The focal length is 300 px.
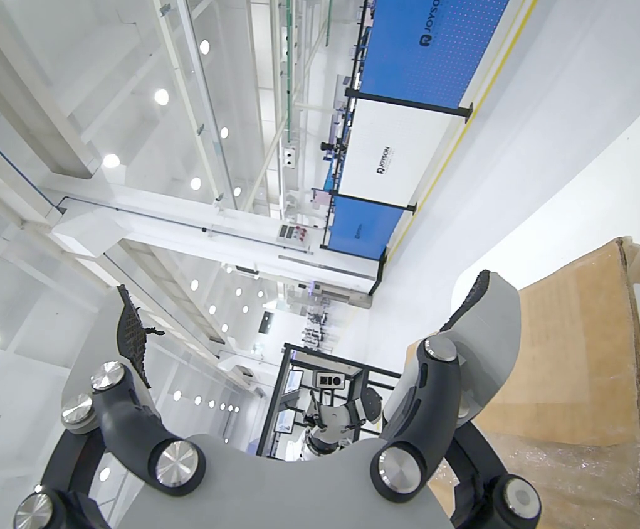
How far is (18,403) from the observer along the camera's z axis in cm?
336.4

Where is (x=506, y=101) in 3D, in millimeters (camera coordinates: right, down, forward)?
(1295, -1126, 2080)

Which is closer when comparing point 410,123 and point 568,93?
point 568,93

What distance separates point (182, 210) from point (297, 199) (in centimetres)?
293.7

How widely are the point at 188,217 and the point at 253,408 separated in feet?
15.954

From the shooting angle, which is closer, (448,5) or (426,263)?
(448,5)

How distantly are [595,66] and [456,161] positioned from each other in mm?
1623

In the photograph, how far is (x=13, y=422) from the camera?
10.881 ft

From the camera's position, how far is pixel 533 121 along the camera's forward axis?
1.688 m

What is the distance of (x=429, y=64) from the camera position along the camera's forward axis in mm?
2602

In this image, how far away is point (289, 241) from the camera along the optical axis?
466.5 cm

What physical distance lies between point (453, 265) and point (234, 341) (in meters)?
5.378

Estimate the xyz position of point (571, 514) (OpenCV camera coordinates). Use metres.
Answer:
(0.246, 0.243, 0.276)

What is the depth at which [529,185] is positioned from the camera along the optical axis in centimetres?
162.4

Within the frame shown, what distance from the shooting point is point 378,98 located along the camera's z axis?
2971 millimetres

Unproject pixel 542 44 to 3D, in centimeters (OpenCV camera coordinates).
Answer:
(132.6, -130.1, 171.9)

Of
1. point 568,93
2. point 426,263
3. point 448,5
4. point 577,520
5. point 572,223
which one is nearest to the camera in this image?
point 577,520

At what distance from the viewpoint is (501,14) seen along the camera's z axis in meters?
2.166

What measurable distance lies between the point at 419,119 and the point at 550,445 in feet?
10.812

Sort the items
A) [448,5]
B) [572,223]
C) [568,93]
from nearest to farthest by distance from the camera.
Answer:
[572,223] → [568,93] → [448,5]

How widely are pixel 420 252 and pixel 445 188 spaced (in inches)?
28.48

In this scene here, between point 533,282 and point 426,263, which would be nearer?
point 533,282

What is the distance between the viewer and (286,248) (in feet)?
15.363
